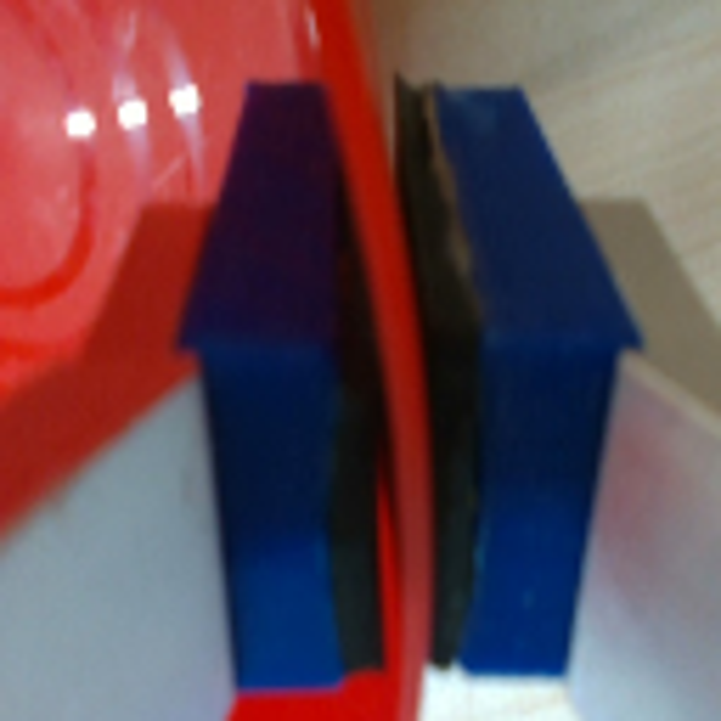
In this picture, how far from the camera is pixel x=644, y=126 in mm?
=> That's 137 mm.
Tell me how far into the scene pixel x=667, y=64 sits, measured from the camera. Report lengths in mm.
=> Roughly 132 mm.
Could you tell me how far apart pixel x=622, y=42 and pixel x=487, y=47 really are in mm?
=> I'd say 25 mm.
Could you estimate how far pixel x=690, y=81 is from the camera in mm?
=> I'd estimate 133 mm.
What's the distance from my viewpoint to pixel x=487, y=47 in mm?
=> Somewhere near 132 mm.
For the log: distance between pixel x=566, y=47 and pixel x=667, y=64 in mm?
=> They're about 19 mm apart.
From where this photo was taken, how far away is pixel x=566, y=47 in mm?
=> I'd estimate 132 mm.
